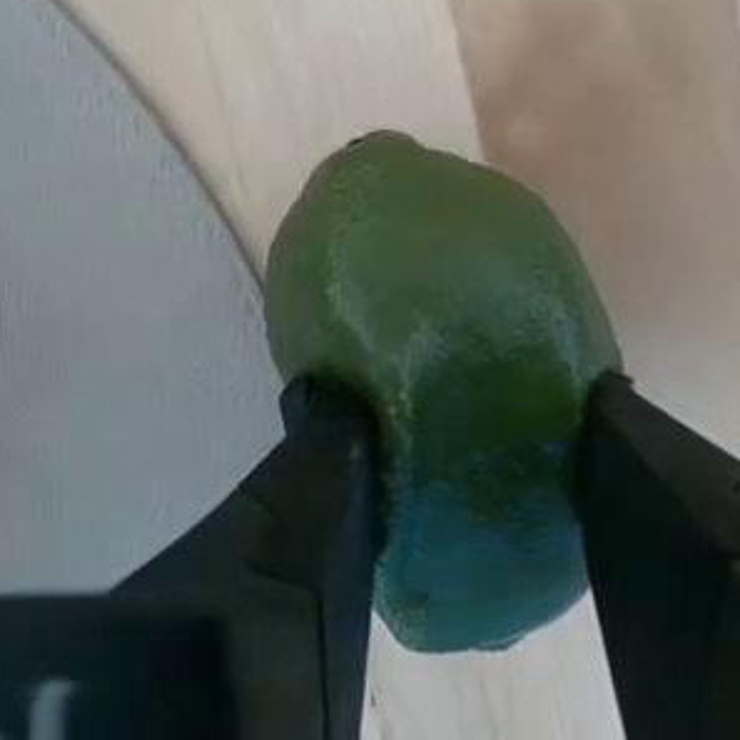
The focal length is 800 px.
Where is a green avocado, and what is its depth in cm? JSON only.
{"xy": [434, 307], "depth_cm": 9.2}
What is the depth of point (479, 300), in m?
0.093
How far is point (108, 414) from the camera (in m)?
0.167
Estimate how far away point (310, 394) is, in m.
0.097
